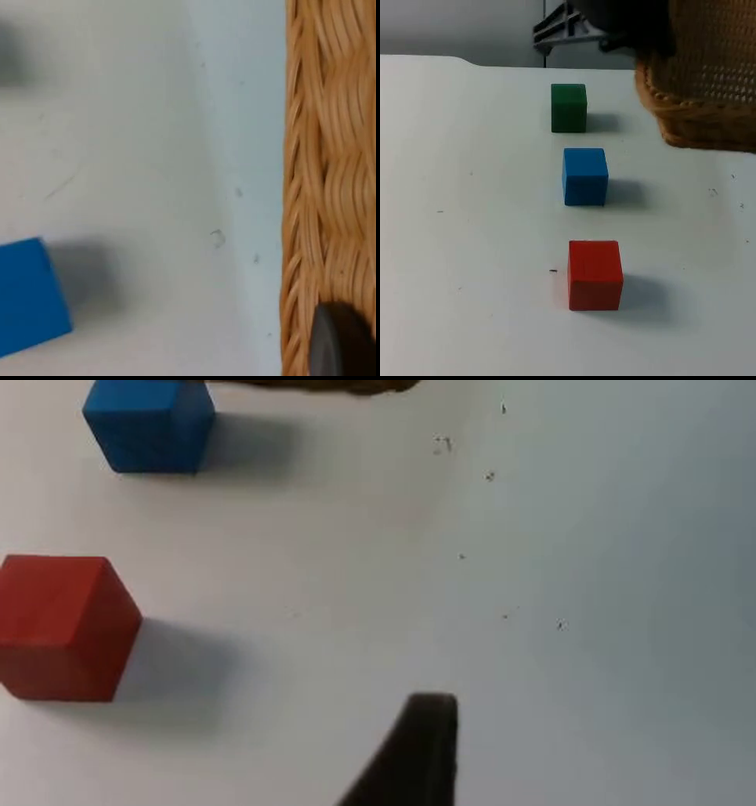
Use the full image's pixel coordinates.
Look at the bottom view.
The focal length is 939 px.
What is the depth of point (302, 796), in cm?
40.9
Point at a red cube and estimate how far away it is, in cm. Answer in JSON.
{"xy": [60, 623], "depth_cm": 41.2}
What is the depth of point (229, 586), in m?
0.486
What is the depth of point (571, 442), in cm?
54.0
